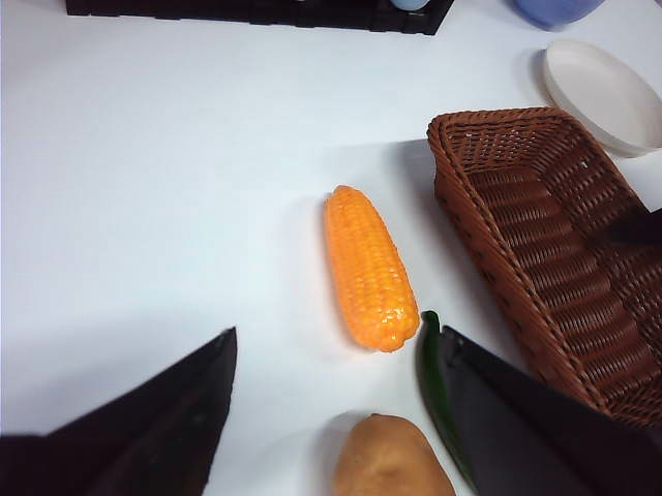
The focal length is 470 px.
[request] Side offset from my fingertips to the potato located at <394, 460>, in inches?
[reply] Probably 1.1 in to the right.
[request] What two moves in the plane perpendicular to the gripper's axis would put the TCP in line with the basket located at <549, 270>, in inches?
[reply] You'd move 7.3 in to the right and 3.6 in down.
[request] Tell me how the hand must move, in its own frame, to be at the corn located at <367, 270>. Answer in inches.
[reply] In the gripper's own frame, the offset from the fingertips to the corn located at <367, 270> is 0.8 in to the right, 2.1 in down and 7.0 in forward.
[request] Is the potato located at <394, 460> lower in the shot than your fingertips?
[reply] Yes.
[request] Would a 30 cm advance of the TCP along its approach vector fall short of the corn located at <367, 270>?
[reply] no
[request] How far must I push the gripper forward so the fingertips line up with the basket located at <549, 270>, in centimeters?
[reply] 26.7 cm along the approach axis.
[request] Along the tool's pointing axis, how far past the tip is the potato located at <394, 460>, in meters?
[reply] 0.072 m more.
